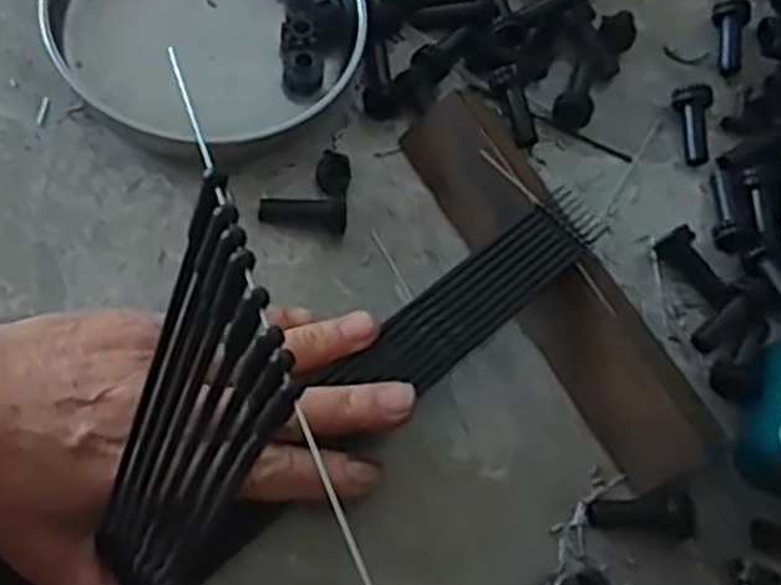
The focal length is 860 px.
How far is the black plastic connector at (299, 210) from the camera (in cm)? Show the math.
Endpoints: (258, 204), (347, 204)
Real size ≈ 3.9 cm
Size in pixels = 347 - 258 = 89 px
Depth = focal length * real size / size in pixels = 860 * 3.9 / 89 = 37.7 cm
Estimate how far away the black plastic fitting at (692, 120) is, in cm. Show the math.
Endpoints: (691, 84), (691, 166)
Real size ≈ 3.9 cm
Size in pixels = 166 - 84 = 82 px
Depth = focal length * real size / size in pixels = 860 * 3.9 / 82 = 40.9 cm
